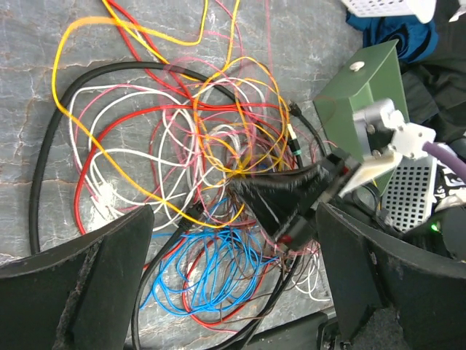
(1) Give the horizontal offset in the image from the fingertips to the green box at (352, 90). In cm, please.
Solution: 16.2 centimeters to the right.
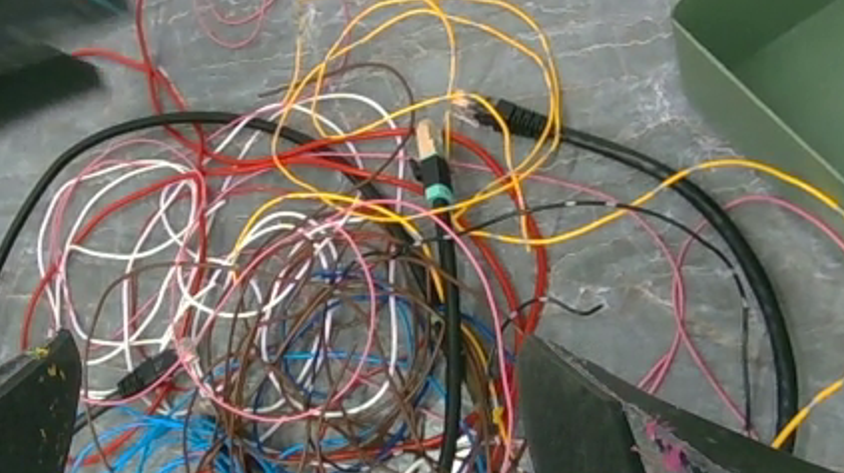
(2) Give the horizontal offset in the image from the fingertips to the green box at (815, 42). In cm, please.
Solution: 19.7 centimeters to the right.
